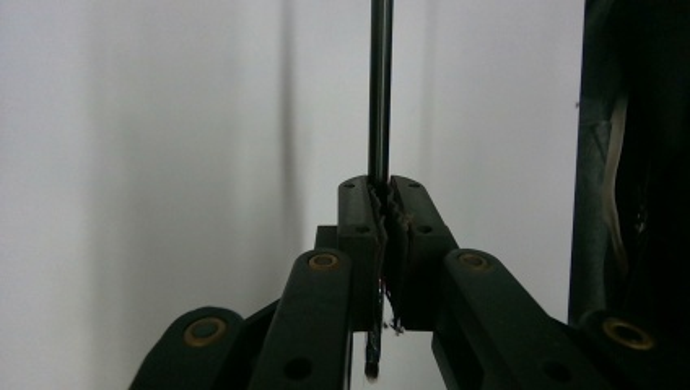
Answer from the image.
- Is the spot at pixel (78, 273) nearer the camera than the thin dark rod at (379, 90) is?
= No
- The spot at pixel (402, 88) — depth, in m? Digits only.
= 0.191
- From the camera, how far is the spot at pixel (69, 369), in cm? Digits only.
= 18.8
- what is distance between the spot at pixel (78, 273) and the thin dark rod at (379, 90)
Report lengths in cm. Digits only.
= 18.7
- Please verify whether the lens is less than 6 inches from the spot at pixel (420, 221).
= Yes
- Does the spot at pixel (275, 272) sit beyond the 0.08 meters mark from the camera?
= Yes
